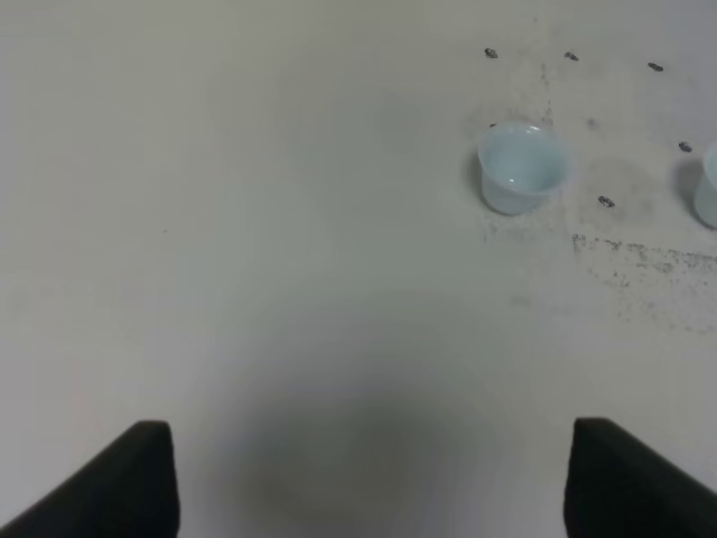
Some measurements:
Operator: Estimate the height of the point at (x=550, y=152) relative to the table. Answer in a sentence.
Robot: Measured up from the table, the point at (x=550, y=152) is at 2.7 cm.
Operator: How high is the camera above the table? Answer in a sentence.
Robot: The camera is 33.4 cm above the table.
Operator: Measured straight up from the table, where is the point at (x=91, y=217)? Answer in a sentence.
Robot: Relative to the table, the height of the point at (x=91, y=217) is 0.0 cm.
